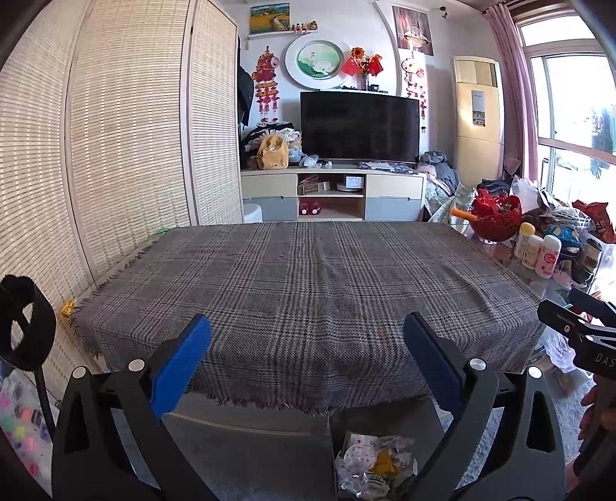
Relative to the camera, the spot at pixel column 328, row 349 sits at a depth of 0.280m.
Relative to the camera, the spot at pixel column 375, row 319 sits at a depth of 0.330m.
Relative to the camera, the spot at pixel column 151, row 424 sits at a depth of 0.041m.
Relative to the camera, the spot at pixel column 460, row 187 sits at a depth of 1.680m.
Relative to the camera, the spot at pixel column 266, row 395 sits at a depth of 0.306m.
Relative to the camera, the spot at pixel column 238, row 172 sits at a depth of 1.240m.
